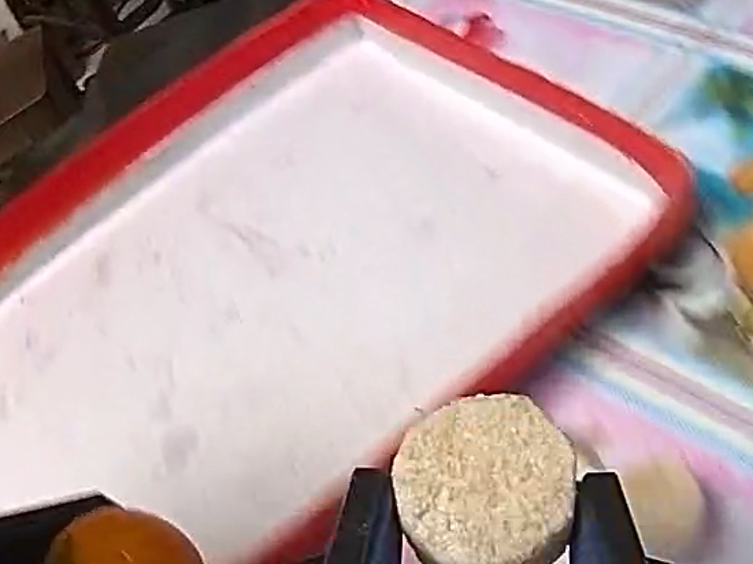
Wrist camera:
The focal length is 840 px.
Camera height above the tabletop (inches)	8.3
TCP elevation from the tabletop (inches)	3.6
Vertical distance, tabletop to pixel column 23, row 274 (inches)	0.0
